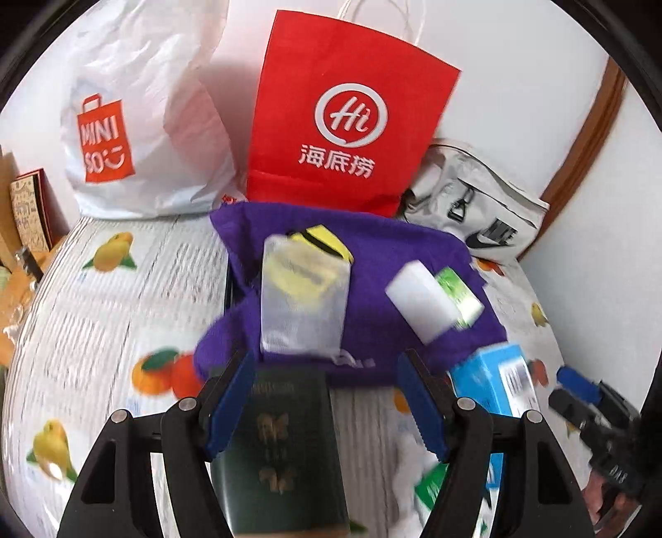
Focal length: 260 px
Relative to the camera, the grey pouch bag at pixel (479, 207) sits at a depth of 13.7 inches.
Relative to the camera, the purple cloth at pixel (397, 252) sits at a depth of 13.9 inches.
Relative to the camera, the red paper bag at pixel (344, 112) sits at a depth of 9.6 inches.
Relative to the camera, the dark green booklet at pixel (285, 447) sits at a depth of 4.9 inches.
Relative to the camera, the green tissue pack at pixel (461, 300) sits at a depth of 11.5 inches.
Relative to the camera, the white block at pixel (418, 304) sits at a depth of 10.3 inches.
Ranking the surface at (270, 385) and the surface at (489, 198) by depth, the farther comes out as the surface at (489, 198).
